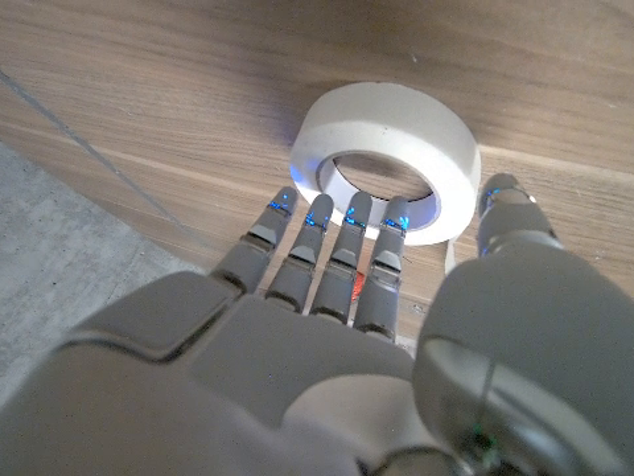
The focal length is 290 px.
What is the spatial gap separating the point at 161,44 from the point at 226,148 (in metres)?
0.080

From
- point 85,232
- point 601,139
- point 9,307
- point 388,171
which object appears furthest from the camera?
point 85,232

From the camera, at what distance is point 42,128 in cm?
37.8

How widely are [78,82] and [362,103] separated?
0.809 feet

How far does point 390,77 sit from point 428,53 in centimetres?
2.0

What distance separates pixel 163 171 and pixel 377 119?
294 millimetres

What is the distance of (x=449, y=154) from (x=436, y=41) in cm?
4.1

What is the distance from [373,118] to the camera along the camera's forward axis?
0.133m

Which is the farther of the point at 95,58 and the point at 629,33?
the point at 95,58

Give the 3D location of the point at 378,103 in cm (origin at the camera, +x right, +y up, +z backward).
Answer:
(2.9, 5.7, -13.5)

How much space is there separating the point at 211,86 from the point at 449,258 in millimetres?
221

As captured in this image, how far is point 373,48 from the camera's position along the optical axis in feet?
0.421

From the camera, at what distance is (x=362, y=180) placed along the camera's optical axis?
0.203m

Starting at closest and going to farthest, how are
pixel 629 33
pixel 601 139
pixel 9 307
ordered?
pixel 629 33 < pixel 601 139 < pixel 9 307

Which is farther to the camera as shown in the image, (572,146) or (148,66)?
(148,66)

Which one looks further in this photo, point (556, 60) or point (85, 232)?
point (85, 232)

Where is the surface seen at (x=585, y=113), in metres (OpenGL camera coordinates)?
(0.110, 0.047, -0.112)

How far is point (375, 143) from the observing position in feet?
0.445

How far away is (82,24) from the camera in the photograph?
193 mm

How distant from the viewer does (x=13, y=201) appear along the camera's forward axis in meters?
0.512

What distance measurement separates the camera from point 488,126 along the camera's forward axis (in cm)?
13.5

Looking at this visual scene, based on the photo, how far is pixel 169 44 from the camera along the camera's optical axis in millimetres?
177

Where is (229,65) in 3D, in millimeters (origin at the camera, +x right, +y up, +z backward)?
(-48, 88, -171)
